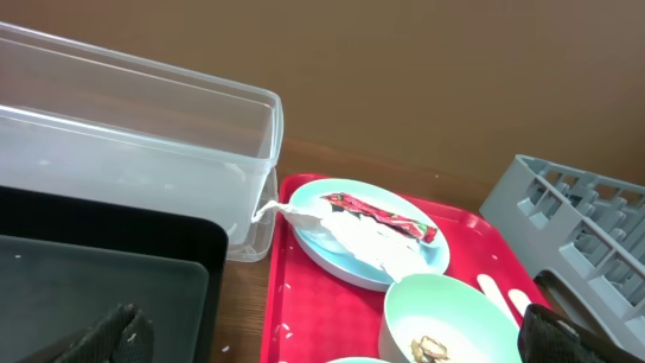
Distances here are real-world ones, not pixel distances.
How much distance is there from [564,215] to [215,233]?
38.7 cm

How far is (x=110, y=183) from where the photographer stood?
321 mm

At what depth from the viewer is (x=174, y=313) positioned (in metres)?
0.28

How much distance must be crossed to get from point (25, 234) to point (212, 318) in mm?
164

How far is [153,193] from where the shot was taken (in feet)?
1.07

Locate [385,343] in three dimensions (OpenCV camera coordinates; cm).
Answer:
(4.5, 11.4, 26.7)

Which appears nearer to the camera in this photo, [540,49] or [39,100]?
[39,100]

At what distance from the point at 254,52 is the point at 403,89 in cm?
22.9

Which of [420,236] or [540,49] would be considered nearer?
[420,236]

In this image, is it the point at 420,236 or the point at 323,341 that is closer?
the point at 323,341

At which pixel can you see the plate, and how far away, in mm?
(338, 260), 370 mm

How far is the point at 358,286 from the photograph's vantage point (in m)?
0.36

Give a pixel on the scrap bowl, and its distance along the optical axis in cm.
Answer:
[453,330], 31.9 cm

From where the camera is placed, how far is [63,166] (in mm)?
311

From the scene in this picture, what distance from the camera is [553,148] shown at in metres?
0.68

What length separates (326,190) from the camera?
473 millimetres

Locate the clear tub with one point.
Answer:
(110, 128)

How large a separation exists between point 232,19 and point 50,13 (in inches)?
8.84

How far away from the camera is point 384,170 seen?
61.2cm

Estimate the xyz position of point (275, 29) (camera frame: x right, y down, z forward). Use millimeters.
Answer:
(-64, -209, 533)
